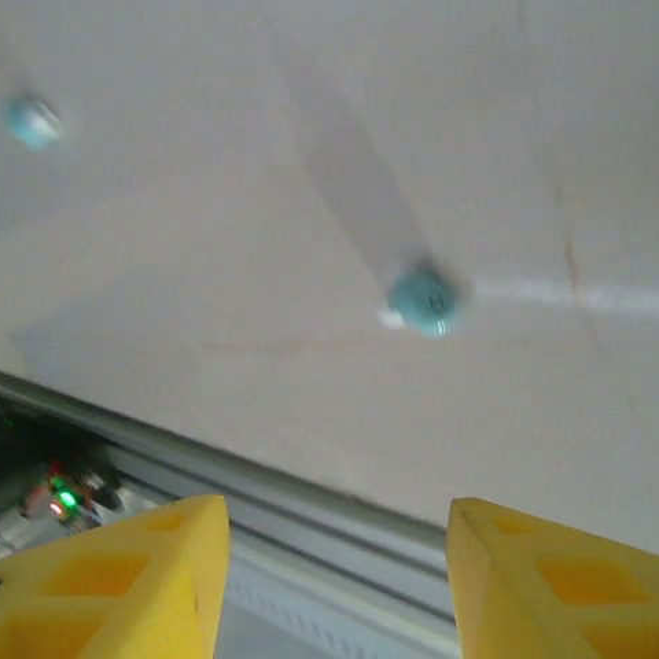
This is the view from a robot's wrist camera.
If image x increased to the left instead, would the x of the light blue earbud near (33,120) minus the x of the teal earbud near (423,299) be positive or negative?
positive
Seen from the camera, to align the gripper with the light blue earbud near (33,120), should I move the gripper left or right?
left
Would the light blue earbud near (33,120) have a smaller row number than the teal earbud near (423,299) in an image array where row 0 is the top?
yes
